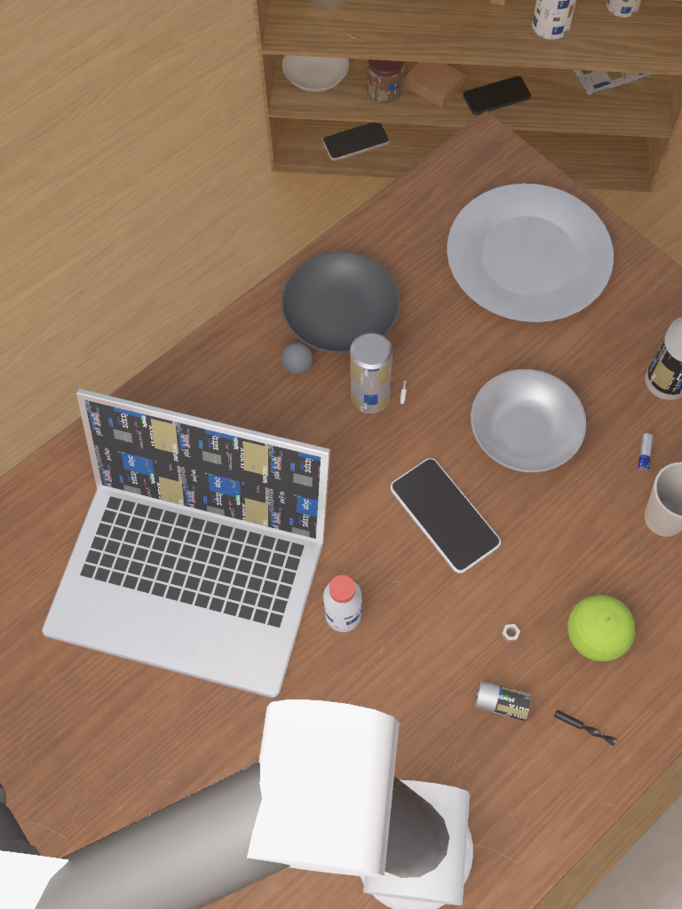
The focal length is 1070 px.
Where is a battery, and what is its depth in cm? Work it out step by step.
Pixel: (503, 700)
Endpoints: (477, 693), (528, 707)
Size in pixels = √((528 - 477)² + (707 - 693)²) = 53 px
Physical size ≈ 6.2 cm
Distance = focal length × physical size / size in pixels = 1070 × 6.2 / 53 = 125.2 cm
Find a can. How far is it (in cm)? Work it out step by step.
Pixel: (370, 372)
Endpoints: (351, 372), (391, 372)
Size in pixels = 391 - 351 = 40 px
Physical size ≈ 5.1 cm
Distance = focal length × physical size / size in pixels = 1070 × 5.1 / 40 = 136.4 cm
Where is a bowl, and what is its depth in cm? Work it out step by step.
Pixel: (339, 300)
Endpoints: (286, 325), (391, 276)
Size in pixels = √((391 - 286)² + (325 - 276)²) = 116 px
Physical size ≈ 16.5 cm
Distance = focal length × physical size / size in pixels = 1070 × 16.5 / 116 = 152.2 cm
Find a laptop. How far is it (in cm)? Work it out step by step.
Pixel: (193, 545)
Endpoints: (152, 665), (211, 420)
Size in pixels = √((211 - 152)² + (665 - 420)²) = 252 px
Physical size ≈ 31.5 cm
Distance = focal length × physical size / size in pixels = 1070 × 31.5 / 252 = 133.8 cm
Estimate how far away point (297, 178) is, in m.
2.535
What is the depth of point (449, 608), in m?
1.342
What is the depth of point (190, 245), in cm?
246.2
